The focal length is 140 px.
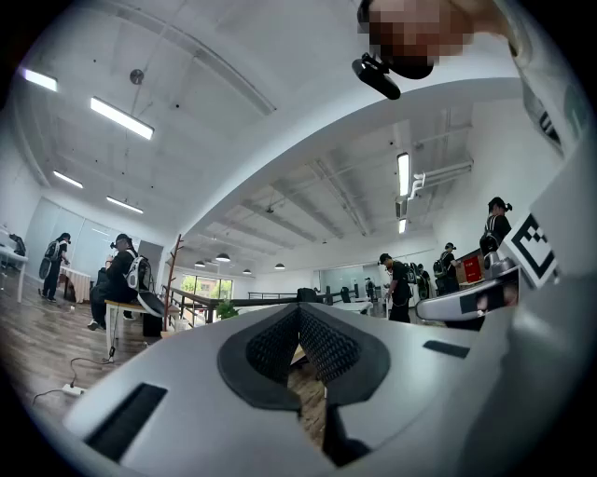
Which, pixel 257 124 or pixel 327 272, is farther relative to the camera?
pixel 327 272

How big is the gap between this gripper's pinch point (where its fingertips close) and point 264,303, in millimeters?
1961

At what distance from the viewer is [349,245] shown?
6.470 meters

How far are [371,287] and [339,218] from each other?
3.642 m

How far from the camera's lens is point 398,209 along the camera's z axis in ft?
10.385

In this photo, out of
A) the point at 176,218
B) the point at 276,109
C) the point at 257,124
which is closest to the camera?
the point at 276,109

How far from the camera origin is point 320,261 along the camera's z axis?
688.8cm

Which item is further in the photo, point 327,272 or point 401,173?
point 327,272

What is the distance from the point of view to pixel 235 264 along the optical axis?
24.890ft

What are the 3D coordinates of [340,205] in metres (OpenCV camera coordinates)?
(1.378, -1.021, 4.471)

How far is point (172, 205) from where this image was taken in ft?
13.040

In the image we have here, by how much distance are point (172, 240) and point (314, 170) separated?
5751mm

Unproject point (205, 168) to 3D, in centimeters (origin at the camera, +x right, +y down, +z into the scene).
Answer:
(-226.0, -167.7, 290.2)

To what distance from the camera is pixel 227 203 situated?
1.696 m

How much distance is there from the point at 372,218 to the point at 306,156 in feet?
15.524

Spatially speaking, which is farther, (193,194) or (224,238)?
(224,238)

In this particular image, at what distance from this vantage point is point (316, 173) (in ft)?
9.442

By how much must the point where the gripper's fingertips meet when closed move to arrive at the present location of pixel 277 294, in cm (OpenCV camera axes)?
(-109.0, 304.5, 697.9)

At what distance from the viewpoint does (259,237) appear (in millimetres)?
6403

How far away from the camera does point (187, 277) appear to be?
5.835m

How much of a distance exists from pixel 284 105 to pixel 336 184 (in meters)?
2.055

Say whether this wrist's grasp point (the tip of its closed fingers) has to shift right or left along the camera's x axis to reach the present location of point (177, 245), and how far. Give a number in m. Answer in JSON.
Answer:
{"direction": "left", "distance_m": 1.528}

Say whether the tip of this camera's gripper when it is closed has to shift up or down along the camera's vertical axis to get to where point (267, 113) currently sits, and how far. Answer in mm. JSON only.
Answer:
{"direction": "up", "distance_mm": 1960}

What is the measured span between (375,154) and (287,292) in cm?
680.3

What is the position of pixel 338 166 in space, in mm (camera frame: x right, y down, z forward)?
(864, -1517, 2800)

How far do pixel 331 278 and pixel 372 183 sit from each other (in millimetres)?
4979

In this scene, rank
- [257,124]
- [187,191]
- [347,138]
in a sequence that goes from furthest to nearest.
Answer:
[187,191] > [257,124] > [347,138]
